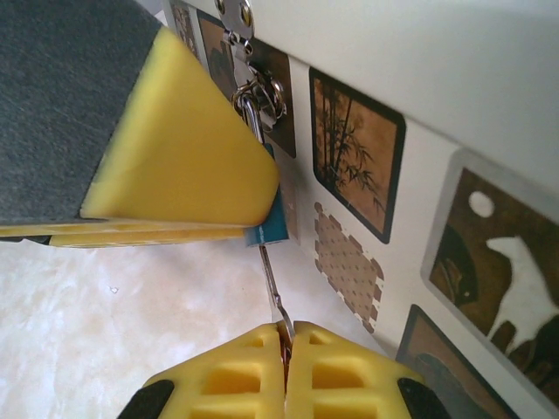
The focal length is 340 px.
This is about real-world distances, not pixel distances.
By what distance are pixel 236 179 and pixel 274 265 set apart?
112mm

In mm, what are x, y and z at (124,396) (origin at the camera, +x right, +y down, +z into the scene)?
(-73, 87, 161)

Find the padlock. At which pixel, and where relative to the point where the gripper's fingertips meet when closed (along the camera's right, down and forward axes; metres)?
(272,227), offset (-0.002, -0.032, -0.010)

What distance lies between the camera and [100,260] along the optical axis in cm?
22.8

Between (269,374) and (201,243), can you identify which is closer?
(269,374)

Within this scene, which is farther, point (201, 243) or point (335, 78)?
point (201, 243)

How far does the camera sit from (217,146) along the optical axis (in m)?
0.065

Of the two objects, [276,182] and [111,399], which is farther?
[111,399]

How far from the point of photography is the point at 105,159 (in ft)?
0.172

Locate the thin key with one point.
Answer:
(272, 281)

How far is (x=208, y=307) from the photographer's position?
0.576ft

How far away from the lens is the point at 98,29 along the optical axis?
0.178 feet

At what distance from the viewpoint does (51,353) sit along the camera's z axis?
19.2 cm

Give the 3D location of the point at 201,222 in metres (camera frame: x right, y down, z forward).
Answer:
(-0.015, 0.002, 0.065)

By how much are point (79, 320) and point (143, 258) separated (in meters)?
0.050

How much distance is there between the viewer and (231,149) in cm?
6.7

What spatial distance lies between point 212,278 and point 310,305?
2.31 inches

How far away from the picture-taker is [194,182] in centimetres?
6.2

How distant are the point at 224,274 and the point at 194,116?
13.5 cm
